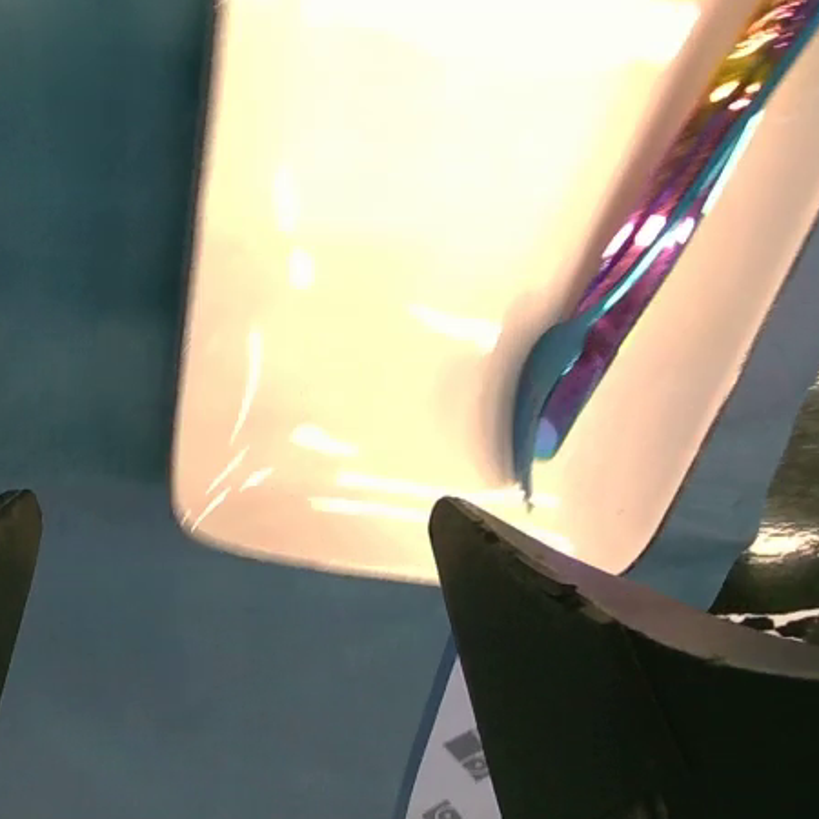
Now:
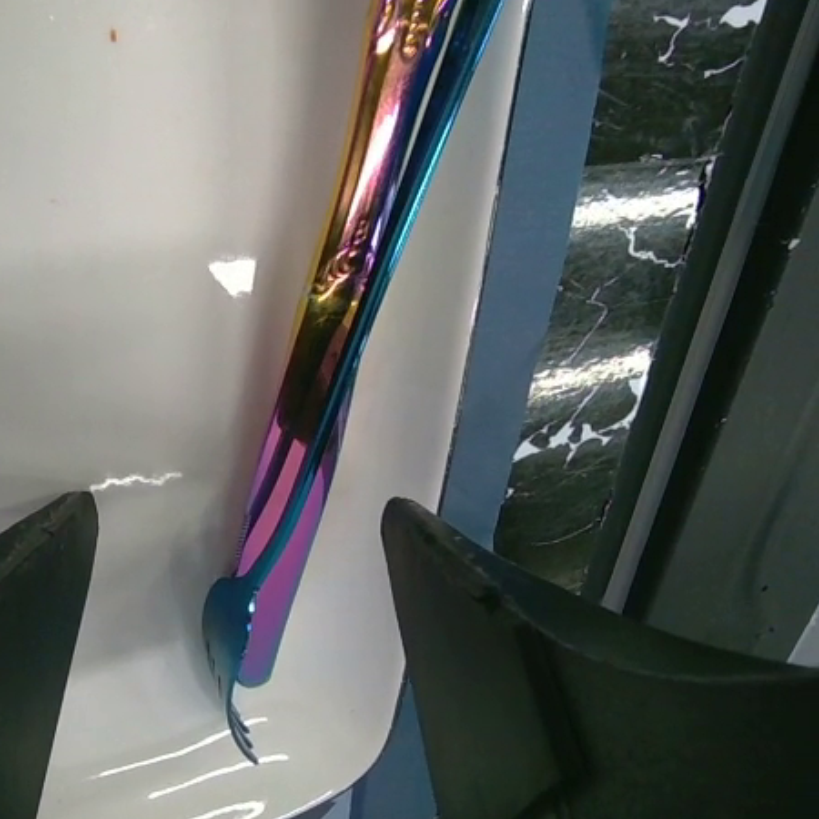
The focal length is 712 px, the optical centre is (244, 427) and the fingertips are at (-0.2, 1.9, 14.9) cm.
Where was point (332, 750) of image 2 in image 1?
[601, 539]
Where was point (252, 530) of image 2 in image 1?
[601, 278]
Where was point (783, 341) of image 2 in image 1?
out of view
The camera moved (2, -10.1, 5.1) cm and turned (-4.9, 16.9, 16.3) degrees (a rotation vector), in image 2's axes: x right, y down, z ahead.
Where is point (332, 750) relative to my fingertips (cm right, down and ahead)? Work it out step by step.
Match in image 1: (601, 539)
Lens distortion: small
Without the rotation = (601, 539) rotated by (4.9, -16.9, -16.3) degrees = (374, 404)
Shift in y = 404 - 750 = -346 px
Pixels from centre = 404 - 427 = -23 px
Depth = (focal length * move down - pixels from centre * move ahead) / shift = (712 * (-10.1) - (-23) * 5.1) / (-346) = (-7191.2 - (-117.3)) / (-346) = -7073.9 / (-346) = 20.4 cm
Right of the camera = (x - centre x) * depth / focal length = (332 - 244) * 20.4 / 712 = 2.5 cm
Down from the camera = (y - centre y) * depth / focal length = (750 - 427) * 20.4 / 712 = 9.3 cm
From the fingertips = (right, down, depth) - fingertips = (2.5, 9.3, 20.4) - (-0.2, 1.9, 14.9) = (2.7, 7.4, 5.5) cm
Between the fingers? no
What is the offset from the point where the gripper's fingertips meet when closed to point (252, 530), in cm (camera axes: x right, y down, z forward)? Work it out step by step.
Match in image 1: (601, 278)
Lens distortion: small
Without the rotation = (601, 278) rotated by (4.9, -16.9, -16.3) degrees = (315, 169)
Shift in y = 169 - 530 = -361 px
Pixels from centre = 169 - 427 = -258 px
Depth = (focal length * move down - pixels from centre * move ahead) / shift = (712 * (-10.1) - (-258) * 5.1) / (-361) = (-7191.2 - (-1315.8)) / (-361) = -5875.4 / (-361) = 16.3 cm
Right of the camera = (x - centre x) * depth / focal length = (252 - 244) * 16.3 / 712 = 0.2 cm
Down from the camera = (y - centre y) * depth / focal length = (530 - 427) * 16.3 / 712 = 2.4 cm
From the fingertips = (right, down, depth) - fingertips = (0.2, 2.4, 16.3) - (-0.2, 1.9, 14.9) = (0.4, 0.5, 1.4) cm
Between the fingers? maybe
